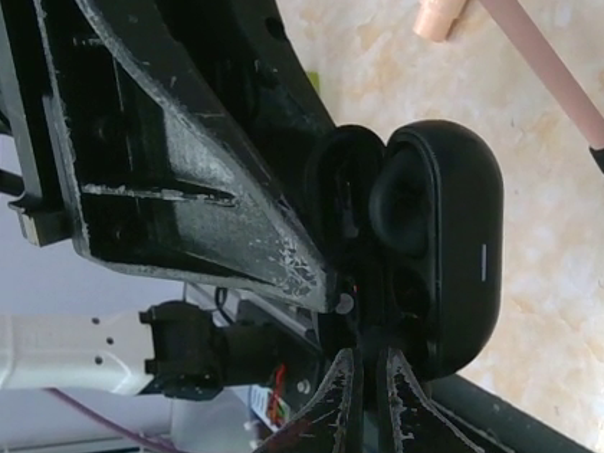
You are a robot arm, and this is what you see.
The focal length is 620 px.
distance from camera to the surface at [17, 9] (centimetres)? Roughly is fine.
about 18 cm
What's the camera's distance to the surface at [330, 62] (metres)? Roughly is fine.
about 0.62 m
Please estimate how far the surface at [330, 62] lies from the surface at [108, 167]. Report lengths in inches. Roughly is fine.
about 18 in
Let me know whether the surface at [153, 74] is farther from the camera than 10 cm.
yes
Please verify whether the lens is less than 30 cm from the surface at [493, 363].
no
